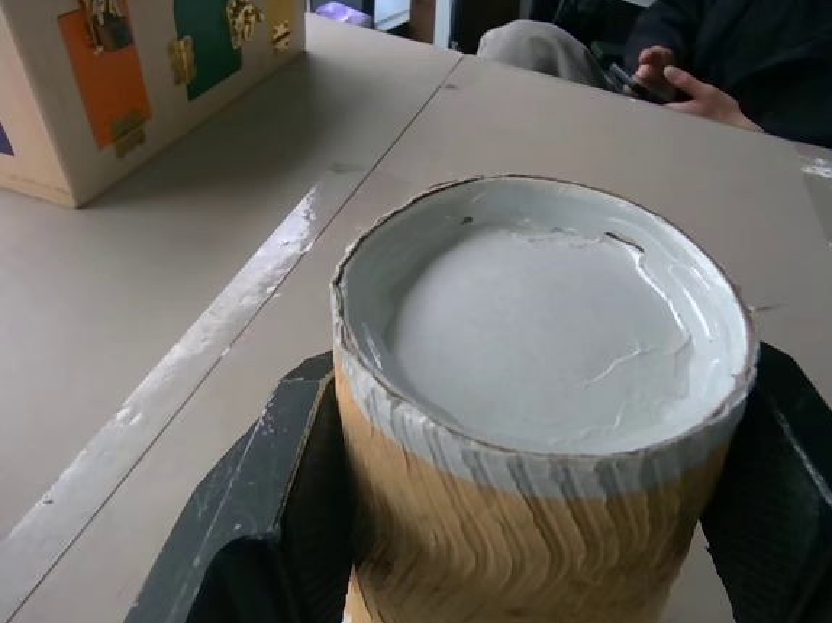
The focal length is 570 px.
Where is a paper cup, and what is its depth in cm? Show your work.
Pixel: (545, 352)
Endpoints: (342, 422), (737, 422)
Span in the image = 737 - 342 = 395 px
Real span ~ 4.6 cm
Distance from the camera = focal length * real span / span in the image = 570 * 4.6 / 395 = 6.6 cm
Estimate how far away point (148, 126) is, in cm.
36.0
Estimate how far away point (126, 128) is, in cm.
34.4
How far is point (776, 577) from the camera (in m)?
0.064
